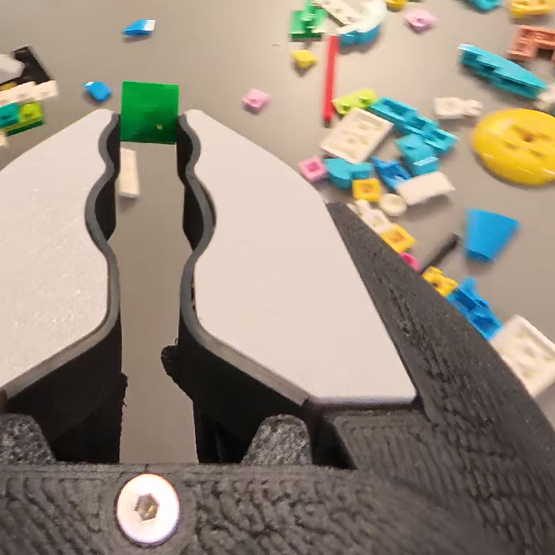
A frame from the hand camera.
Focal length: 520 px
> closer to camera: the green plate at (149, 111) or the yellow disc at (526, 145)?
the green plate
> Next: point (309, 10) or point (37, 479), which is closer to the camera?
point (37, 479)
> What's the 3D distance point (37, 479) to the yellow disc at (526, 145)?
about 198 mm
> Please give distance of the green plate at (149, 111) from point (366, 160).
about 106 mm
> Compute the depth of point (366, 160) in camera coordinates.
about 214 mm
